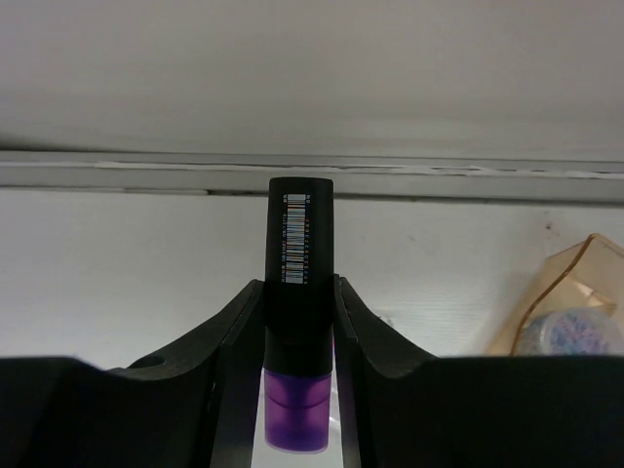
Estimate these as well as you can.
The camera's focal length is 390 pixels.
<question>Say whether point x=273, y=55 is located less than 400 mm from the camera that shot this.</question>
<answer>yes</answer>
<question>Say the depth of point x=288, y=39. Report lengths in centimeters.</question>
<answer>25.1 cm</answer>
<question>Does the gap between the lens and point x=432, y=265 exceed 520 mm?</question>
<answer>no</answer>
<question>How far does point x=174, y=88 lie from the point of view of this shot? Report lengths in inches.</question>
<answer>12.0 in</answer>
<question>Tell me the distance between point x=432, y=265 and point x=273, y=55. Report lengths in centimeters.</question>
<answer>22.3 cm</answer>
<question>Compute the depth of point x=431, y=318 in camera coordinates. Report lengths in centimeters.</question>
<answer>34.1 cm</answer>
